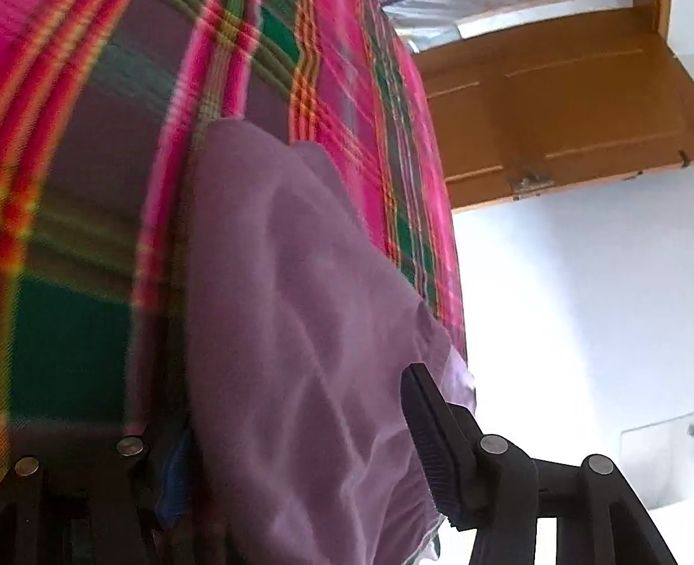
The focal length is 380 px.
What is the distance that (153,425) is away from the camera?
0.277 ft

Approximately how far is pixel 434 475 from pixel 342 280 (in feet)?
0.305

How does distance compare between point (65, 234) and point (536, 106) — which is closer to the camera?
point (65, 234)

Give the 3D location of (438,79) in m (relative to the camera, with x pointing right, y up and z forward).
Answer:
(0.493, 1.042, 1.721)

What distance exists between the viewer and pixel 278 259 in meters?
0.130

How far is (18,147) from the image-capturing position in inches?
2.70

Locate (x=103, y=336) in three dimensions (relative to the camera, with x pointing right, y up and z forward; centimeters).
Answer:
(-6.9, -1.6, 9.0)

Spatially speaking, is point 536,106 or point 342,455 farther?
point 536,106

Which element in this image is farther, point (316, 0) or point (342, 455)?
point (316, 0)

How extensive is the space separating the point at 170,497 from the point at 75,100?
0.117m

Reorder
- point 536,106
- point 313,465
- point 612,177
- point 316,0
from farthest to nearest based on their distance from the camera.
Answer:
point 536,106 → point 612,177 → point 316,0 → point 313,465

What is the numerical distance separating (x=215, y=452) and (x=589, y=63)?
6.703 ft

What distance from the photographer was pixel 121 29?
10.0 centimetres

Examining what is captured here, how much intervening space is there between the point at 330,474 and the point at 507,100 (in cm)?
181.1

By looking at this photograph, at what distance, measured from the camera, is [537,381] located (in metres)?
1.427

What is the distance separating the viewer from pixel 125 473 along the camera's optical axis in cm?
6.4

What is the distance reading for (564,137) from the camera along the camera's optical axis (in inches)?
51.84

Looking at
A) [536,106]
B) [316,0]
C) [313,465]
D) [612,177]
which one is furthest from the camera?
[536,106]

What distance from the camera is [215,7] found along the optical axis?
0.492ft

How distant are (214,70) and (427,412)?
163 millimetres

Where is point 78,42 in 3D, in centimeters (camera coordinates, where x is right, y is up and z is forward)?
(-8.9, 8.1, 8.4)

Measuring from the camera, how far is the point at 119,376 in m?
0.093

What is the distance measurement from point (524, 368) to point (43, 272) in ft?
5.468
